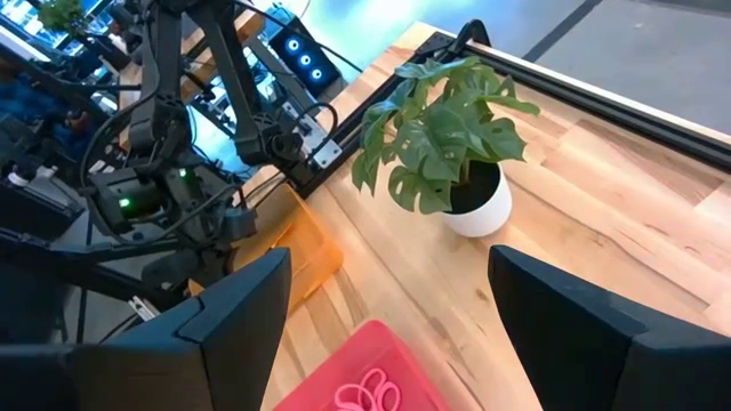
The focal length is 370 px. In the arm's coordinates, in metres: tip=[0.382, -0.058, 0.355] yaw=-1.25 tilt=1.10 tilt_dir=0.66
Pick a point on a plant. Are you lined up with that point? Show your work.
Plant: pixel (446, 126)
Spot straight below the gripper: below the image
Error right in the image ≈ -0.019 m
Error up in the image ≈ 0.206 m
Image right, in the arm's axes = (cos(yaw), sin(yaw)) = (cos(-1.25), sin(-1.25)) = (0.315, -0.949)
Image up, in the arm's axes = (-sin(yaw), cos(yaw)) = (0.949, 0.315)
Move = error right × image right + error up × image up = -0.019 × (0.315, -0.949) + 0.206 × (0.949, 0.315) = (0.190, 0.083) m
Target = tip + move = (0.382, -0.058) + (0.190, 0.083) = (0.572, 0.025) m
Length of the move = √(0.190² + 0.083²) = 0.207 m
Lined up (within 0.02 m)? 0.207 ≥ 0.02, so no
